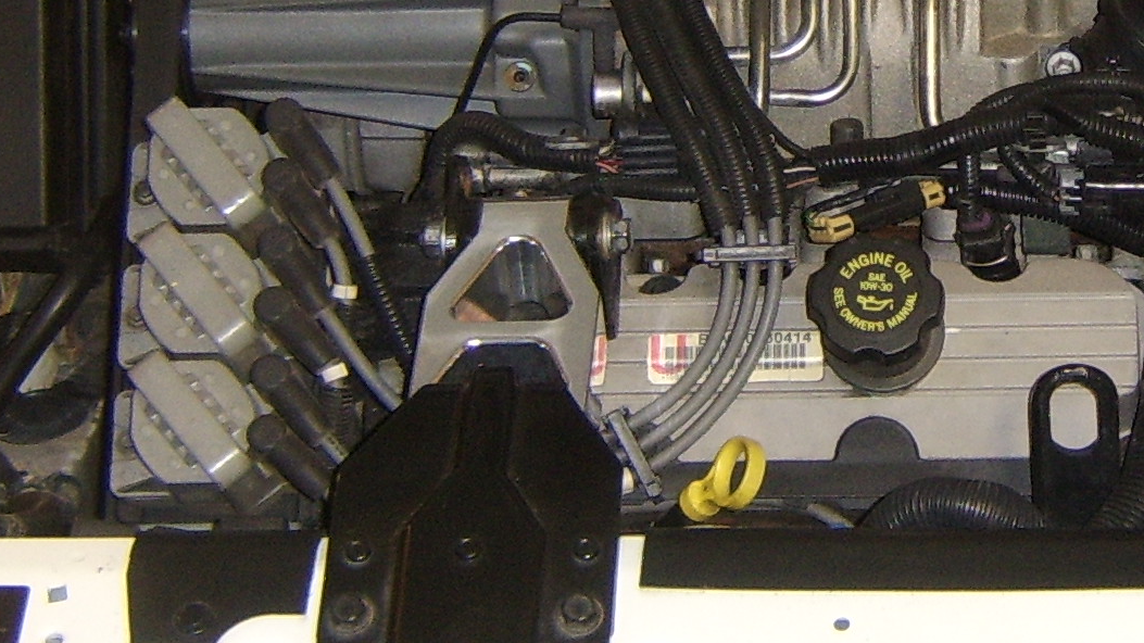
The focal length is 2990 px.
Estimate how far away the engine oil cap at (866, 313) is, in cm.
125.0
